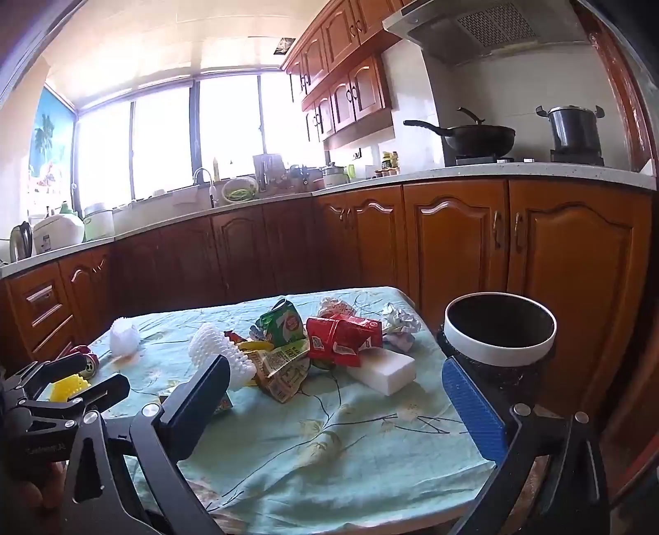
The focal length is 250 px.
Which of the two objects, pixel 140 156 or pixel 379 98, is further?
pixel 140 156

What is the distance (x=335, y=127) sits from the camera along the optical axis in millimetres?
1677

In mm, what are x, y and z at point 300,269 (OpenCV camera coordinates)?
(-245, -91, 1780)

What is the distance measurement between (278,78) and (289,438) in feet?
9.402

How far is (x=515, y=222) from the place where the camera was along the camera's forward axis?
558 millimetres

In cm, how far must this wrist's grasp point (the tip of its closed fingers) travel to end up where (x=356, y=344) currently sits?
19.5

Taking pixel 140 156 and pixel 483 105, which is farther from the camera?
pixel 140 156

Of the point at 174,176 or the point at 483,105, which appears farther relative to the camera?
the point at 174,176

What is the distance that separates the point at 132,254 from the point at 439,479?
5.821 ft

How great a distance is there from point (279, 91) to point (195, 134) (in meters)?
0.942

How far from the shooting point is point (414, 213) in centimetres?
91.3

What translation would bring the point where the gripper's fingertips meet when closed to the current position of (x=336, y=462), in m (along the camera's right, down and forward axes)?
(0.001, 0.129, 0.062)

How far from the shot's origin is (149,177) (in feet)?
5.467

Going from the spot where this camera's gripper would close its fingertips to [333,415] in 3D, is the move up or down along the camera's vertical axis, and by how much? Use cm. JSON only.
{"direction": "down", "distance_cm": 10.4}

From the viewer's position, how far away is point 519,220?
1.792ft

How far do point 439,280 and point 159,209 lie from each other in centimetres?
207.5

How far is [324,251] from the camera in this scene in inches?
68.42

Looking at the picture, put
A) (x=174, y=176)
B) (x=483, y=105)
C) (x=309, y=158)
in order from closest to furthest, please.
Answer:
(x=483, y=105) < (x=174, y=176) < (x=309, y=158)

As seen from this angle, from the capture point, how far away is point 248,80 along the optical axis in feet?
5.976

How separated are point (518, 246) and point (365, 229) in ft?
2.566

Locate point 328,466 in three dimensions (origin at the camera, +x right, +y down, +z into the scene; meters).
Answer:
(-0.006, 0.166, 0.186)

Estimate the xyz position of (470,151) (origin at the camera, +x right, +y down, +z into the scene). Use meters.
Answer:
(0.529, -0.509, 0.788)

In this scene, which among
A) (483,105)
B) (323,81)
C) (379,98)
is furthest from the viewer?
(323,81)

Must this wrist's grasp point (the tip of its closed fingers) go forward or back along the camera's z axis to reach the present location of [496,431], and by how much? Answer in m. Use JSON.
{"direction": "back", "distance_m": 0.072}

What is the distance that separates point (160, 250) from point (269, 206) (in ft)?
2.556

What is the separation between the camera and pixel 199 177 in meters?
1.800

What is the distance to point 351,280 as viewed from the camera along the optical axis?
1500 millimetres
